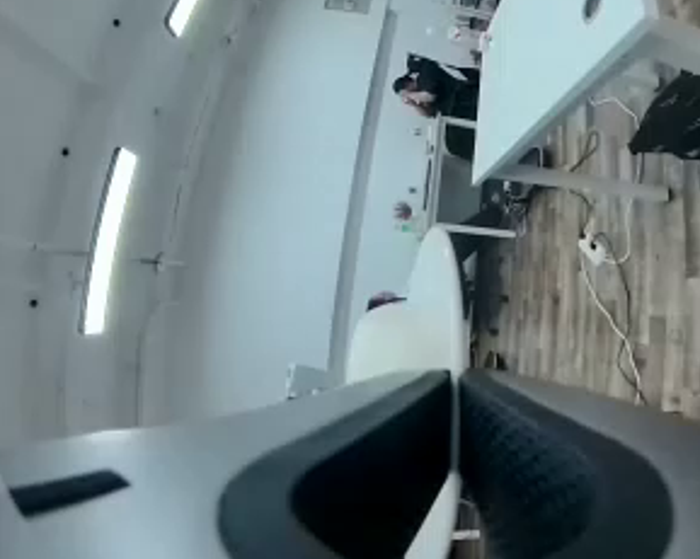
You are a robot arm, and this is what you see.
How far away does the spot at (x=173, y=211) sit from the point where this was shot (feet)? Approximately 10.7 ft.
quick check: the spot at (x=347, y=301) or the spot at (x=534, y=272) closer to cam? The spot at (x=534, y=272).
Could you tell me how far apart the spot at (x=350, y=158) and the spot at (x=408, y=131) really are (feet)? It's about 2.2 ft.
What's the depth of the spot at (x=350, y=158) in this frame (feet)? 11.3 ft.
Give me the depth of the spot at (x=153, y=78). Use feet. I'd say 9.2 ft.
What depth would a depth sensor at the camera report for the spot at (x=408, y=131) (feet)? The depth is 11.4 ft.
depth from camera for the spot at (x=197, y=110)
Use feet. The spot at (x=197, y=110) sits about 10.5 ft away.
